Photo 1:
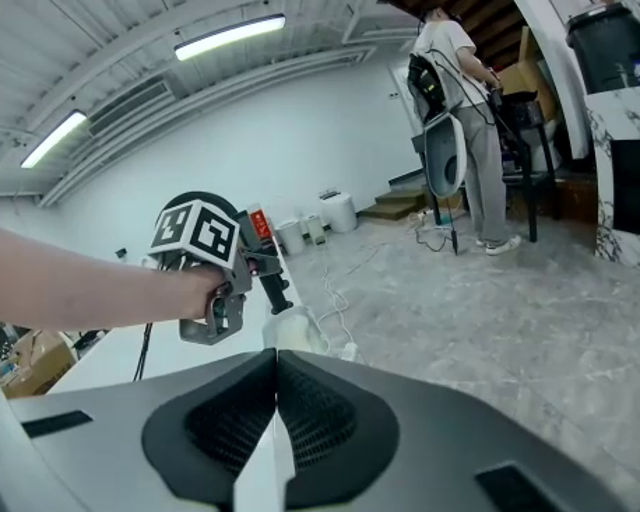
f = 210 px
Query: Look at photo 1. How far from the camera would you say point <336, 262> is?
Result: ~2.83 meters
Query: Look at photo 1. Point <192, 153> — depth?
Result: ~3.42 meters
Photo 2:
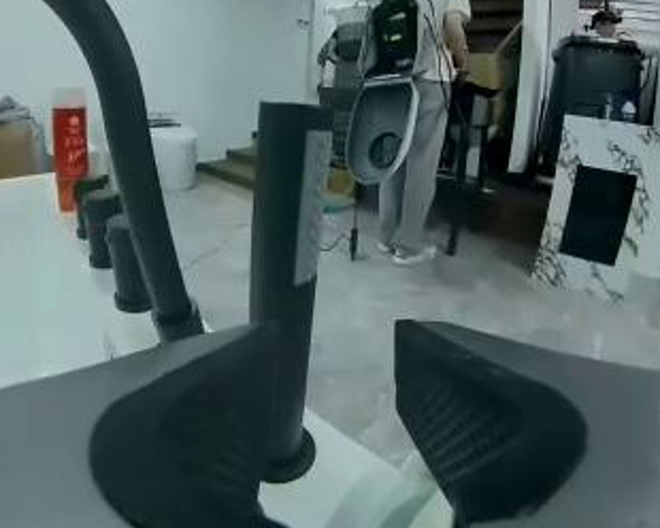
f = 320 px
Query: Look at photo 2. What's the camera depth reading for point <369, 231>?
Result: ~2.65 meters
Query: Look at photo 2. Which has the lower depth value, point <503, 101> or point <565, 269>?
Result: point <565, 269>
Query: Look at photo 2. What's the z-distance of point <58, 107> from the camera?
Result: ~0.54 meters
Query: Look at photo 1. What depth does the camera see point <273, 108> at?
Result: ~3.69 meters
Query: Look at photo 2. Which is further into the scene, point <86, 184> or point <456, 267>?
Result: point <456, 267>
